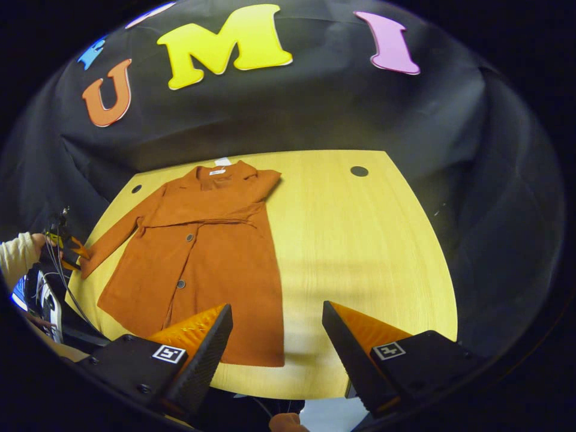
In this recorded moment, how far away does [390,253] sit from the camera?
1.155ft

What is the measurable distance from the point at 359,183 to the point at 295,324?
0.434 m

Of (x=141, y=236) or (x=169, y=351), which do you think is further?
(x=141, y=236)

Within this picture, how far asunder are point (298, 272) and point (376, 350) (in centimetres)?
28.7

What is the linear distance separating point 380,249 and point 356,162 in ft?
1.183

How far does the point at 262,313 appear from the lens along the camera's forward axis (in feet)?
0.935

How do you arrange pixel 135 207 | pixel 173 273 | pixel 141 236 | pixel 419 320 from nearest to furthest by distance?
pixel 419 320
pixel 173 273
pixel 141 236
pixel 135 207

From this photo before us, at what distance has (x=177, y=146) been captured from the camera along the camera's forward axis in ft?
1.933

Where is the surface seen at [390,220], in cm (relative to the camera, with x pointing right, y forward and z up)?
(24.4, 41.2, -1.1)

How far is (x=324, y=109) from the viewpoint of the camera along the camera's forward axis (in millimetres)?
479

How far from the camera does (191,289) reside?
1.024 feet

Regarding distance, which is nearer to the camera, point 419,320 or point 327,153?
point 419,320

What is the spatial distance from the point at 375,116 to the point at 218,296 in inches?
26.46

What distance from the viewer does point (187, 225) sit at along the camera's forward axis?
0.432 metres

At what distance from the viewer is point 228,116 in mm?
497

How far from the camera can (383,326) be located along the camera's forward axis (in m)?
0.091

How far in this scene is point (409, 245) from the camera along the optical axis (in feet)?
1.180

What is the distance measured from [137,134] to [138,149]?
0.089 m

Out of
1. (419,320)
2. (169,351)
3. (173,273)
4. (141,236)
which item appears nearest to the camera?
(169,351)

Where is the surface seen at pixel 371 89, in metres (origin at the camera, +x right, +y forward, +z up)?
(0.243, 0.393, 0.405)

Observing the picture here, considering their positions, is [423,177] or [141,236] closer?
[141,236]

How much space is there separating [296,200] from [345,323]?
15.70 inches

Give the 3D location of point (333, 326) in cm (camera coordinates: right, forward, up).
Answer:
(3.3, 11.2, -8.7)
